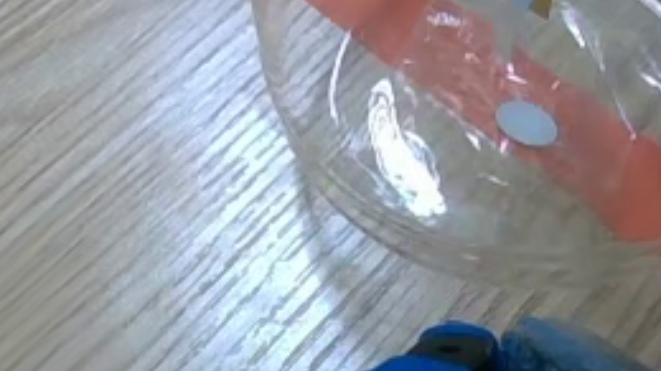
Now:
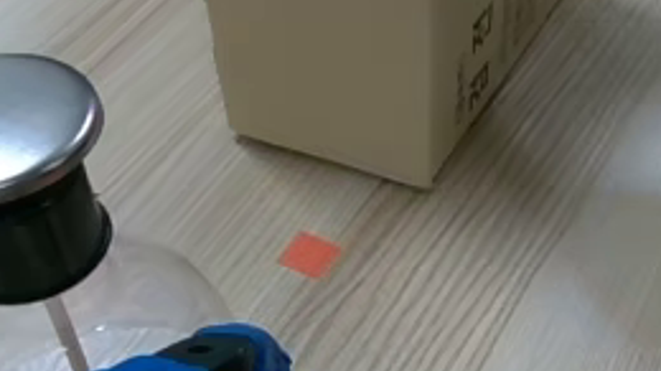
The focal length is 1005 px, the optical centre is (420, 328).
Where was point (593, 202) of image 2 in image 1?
out of view
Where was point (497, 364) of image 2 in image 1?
out of view
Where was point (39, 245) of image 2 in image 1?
out of view
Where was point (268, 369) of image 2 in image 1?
on the gripper
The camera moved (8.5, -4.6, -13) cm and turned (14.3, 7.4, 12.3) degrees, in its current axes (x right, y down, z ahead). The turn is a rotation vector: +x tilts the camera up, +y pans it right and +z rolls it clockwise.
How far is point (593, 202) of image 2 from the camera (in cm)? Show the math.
In image 1: out of view, so can't triangulate
Depth ≈ 40.9 cm
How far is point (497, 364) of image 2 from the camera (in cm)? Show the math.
In image 1: out of view, so can't triangulate
Depth ≈ 35.9 cm
